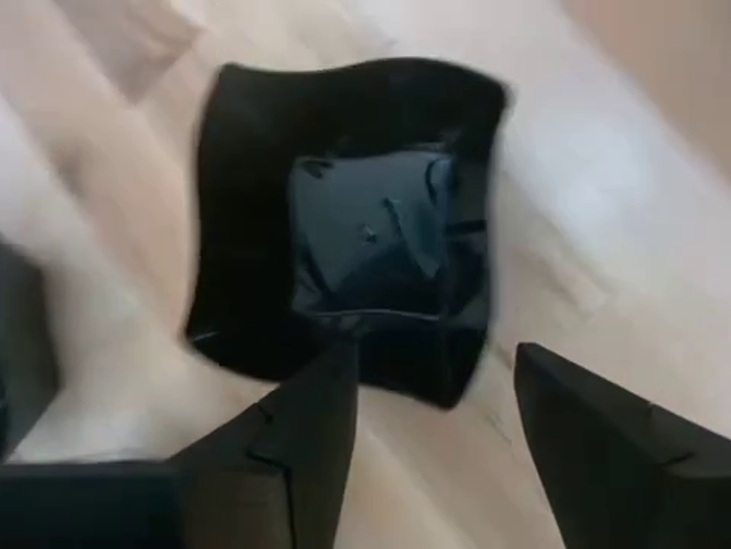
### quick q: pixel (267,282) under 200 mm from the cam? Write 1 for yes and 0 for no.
1

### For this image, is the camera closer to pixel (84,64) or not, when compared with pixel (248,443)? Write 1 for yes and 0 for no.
0

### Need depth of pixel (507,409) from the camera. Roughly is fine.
Roughly 151 mm

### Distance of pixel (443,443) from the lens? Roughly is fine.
Roughly 157 mm

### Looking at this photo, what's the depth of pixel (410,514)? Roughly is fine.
Roughly 161 mm

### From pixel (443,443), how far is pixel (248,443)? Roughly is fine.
Roughly 106 mm

